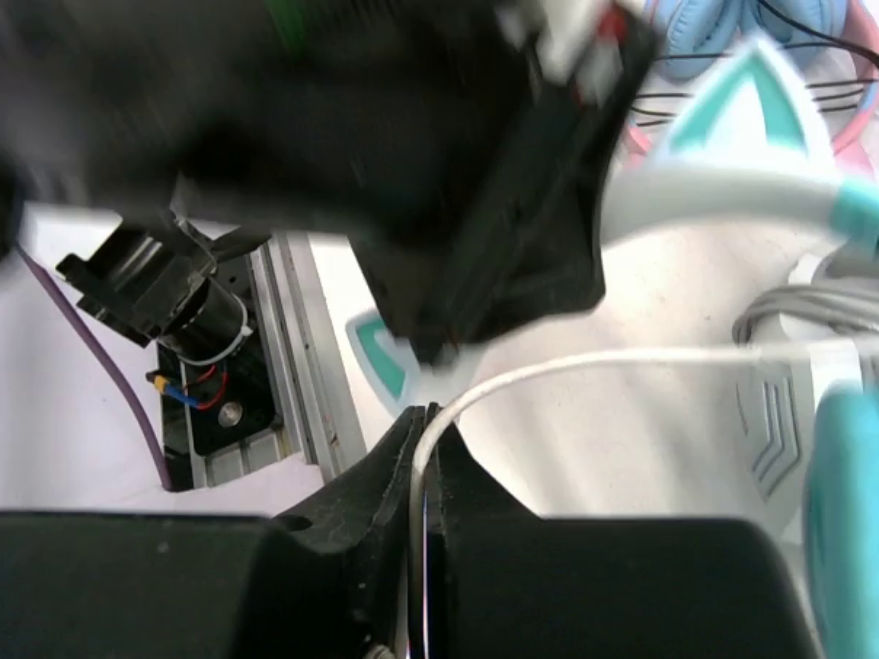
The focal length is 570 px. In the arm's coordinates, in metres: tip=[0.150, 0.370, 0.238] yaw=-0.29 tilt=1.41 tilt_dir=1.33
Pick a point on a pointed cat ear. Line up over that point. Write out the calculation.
Pointed cat ear: pixel (751, 109)
Going straight down, the gripper lands at: (533, 565)
Gap right in the picture: about 0.100 m
Gap up in the picture: about 0.092 m
Picture right, in the arm's axes = (cos(yaw), sin(yaw)) = (cos(-0.29), sin(-0.29)) = (0.958, -0.286)
Picture up, in the arm's axes = (-sin(yaw), cos(yaw)) = (0.286, 0.958)
Move = gap right * picture right + gap up * picture up = 0.100 * (0.958, -0.286) + 0.092 * (0.286, 0.958) = (0.122, 0.060) m
Goal = tip + move = (0.150, 0.370) + (0.122, 0.060) = (0.272, 0.430) m
Length of the move = sqrt(0.122^2 + 0.060^2) = 0.136 m
Lined up before the move (within 0.02 m)? 0.136 >= 0.02, so no
